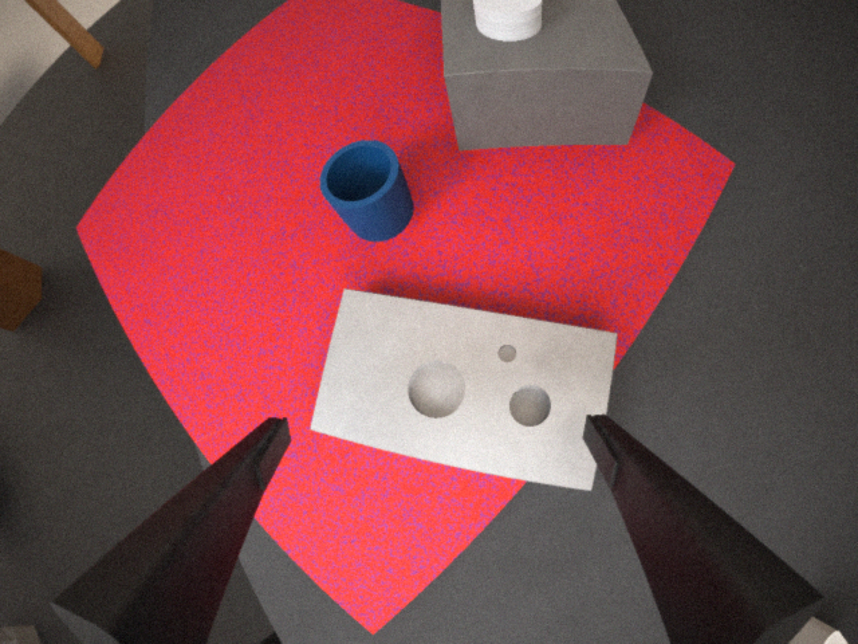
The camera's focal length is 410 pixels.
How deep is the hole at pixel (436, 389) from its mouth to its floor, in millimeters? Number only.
7
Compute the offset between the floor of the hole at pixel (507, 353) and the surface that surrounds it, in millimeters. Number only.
4
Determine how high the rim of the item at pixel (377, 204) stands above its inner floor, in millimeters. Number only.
35
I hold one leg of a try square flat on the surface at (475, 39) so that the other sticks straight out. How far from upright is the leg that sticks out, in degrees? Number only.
1
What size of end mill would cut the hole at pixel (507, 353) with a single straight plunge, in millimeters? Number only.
8
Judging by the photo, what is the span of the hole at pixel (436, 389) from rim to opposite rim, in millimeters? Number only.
25
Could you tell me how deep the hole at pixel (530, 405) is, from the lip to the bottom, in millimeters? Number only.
17
